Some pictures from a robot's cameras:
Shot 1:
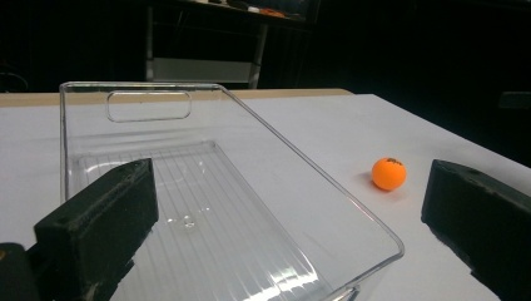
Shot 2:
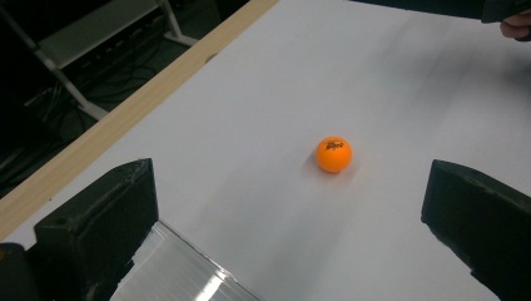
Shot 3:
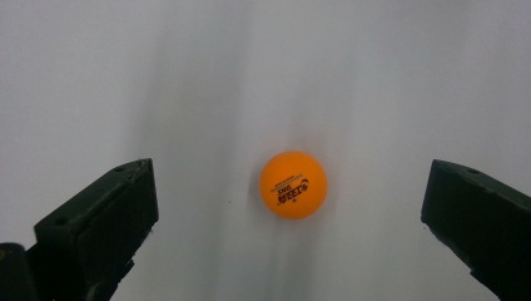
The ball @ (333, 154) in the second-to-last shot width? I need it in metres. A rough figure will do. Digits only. 0.04
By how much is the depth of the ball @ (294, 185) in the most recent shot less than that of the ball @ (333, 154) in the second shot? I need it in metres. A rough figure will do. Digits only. 0.15
